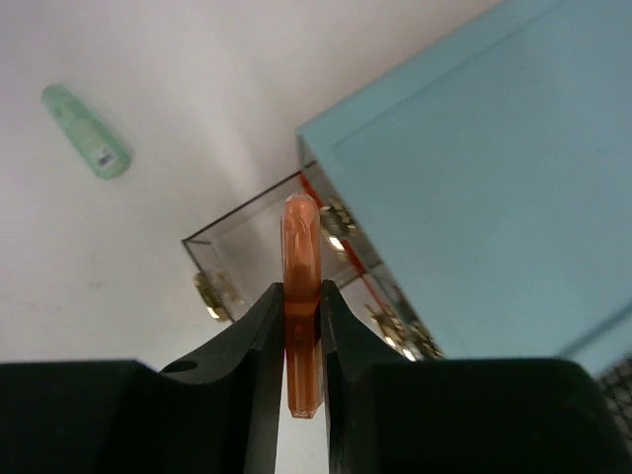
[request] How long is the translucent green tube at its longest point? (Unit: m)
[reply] 0.088
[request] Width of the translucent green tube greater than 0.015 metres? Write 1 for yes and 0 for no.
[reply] 1
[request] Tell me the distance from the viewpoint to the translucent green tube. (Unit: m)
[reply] 0.293
